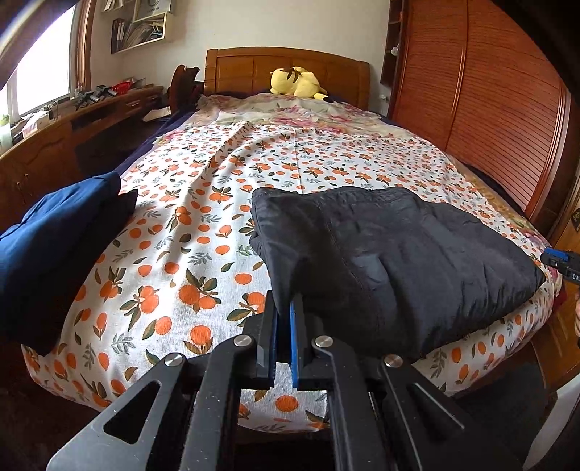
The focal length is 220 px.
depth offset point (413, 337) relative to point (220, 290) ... -10 cm
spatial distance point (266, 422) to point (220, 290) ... 15 cm
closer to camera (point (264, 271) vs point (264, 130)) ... point (264, 271)
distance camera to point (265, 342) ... 7 cm
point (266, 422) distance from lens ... 16 cm
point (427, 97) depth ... 103 cm
